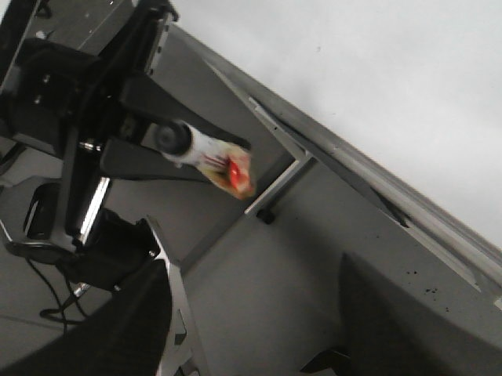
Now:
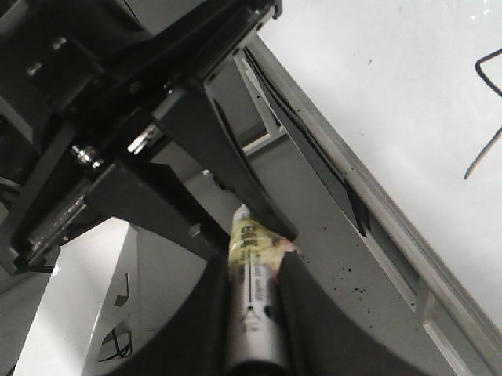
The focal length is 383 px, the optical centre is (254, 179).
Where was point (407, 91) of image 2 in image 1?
[357, 58]
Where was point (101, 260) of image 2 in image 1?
hidden
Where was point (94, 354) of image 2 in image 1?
out of view
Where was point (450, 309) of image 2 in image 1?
[451, 241]
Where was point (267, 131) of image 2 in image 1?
[295, 158]
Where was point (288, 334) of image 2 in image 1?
on the gripper
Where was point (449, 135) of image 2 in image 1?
[399, 82]
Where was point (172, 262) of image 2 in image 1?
[237, 306]
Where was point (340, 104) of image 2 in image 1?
[312, 92]
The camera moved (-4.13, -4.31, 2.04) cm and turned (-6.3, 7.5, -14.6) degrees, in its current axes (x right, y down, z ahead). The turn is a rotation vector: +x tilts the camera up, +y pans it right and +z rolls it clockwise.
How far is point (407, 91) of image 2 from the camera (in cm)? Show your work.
Match in image 1: (357, 58)
Lens distortion: small
Corrected for the turn = (357, 58) rotated by (6.3, -7.5, 14.6) degrees = (340, 39)
Disparity in x = 340 - 407 = -67 px
Pixels from centre = 340 - 254 = 86 px
Depth = (focal length · move right - pixels from centre · move ahead) / disparity = (383 · (-4.13) - 86 · 2.04) / (-67) = (-1581.79 - 175.44) / (-67) = -1757.23 / (-67) = 26.2 cm
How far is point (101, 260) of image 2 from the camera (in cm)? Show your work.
Match in image 1: hidden, so can't triangulate
Estimated depth ≈ 50.2 cm
